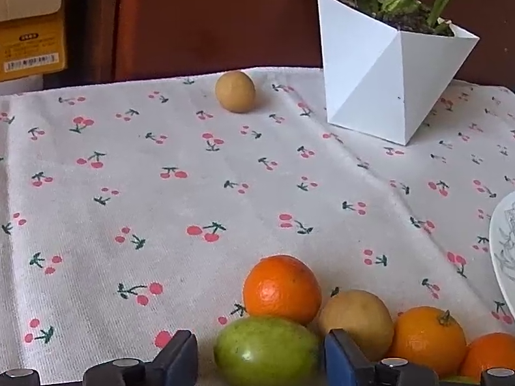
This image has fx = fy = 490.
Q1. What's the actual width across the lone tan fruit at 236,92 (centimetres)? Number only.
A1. 2.7

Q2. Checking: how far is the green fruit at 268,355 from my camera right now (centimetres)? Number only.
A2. 15.2

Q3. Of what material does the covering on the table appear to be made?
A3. Woven fabric, possibly cotton

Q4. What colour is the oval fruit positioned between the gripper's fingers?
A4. The oval fruit is green.

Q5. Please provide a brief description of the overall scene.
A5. Several round and oval items that look like fruit rest on a table covered with a patterned cloth, most of them grouped near the gripper. A planter stands towards the back, with part of a box at the upper left and the edge of a dish at the right.

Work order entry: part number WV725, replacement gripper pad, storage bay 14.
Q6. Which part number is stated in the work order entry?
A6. The part number stated is WV725.

